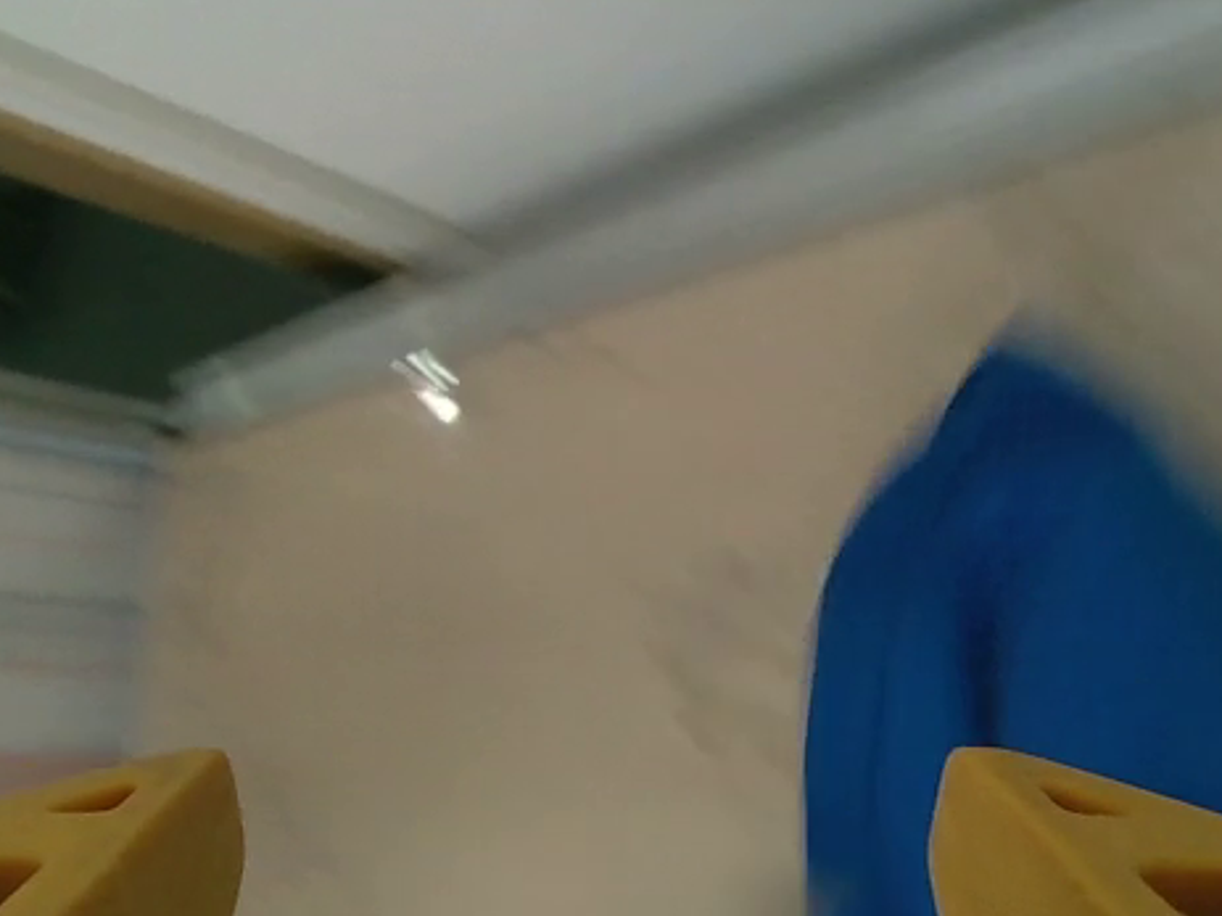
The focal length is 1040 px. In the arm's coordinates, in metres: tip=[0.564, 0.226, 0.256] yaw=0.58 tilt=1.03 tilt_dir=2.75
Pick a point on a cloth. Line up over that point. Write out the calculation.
Cloth: pixel (1041, 595)
Going straight down, the gripper lands at: (1215, 777)
Error right in the image ≈ -0.035 m
Error up in the image ≈ 0.045 m
Image right, in the arm's axes = (cos(yaw), sin(yaw)) = (cos(0.58), sin(0.58)) = (0.836, 0.548)
Image up, in the arm's axes = (-sin(yaw), cos(yaw)) = (-0.548, 0.836)
Move = error right × image right + error up × image up = -0.035 × (0.836, 0.548) + 0.045 × (-0.548, 0.836) = (-0.054, 0.018) m
Target = tip + move = (0.564, 0.226) + (-0.054, 0.018) = (0.510, 0.244) m
Distance to move = √((-0.054)² + 0.018²) = 0.057 m
Lined up before the move (within 0.02 m)? 0.057 ≥ 0.02, so no
